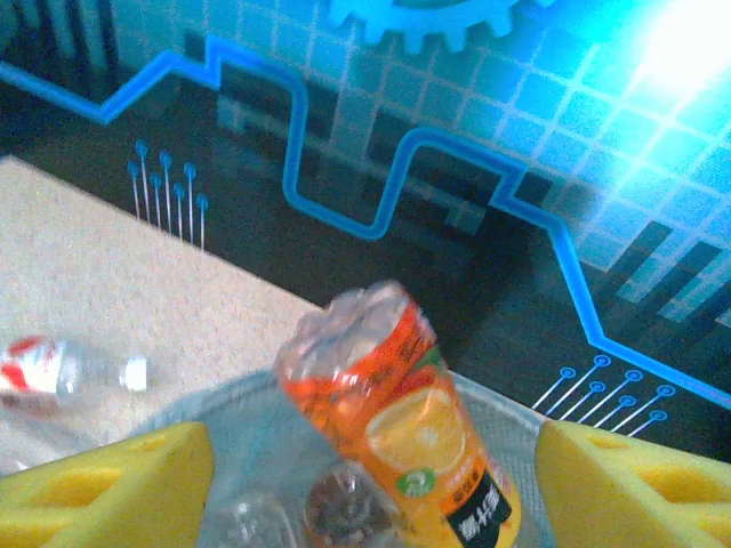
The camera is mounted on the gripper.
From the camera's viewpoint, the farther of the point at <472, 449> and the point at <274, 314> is the point at <274, 314>.
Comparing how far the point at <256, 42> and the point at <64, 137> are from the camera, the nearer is the point at <256, 42>.
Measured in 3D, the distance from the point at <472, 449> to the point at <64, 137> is 0.678 metres.
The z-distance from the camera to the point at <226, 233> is 0.598 metres.
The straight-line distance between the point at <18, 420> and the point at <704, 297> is 0.657 metres.
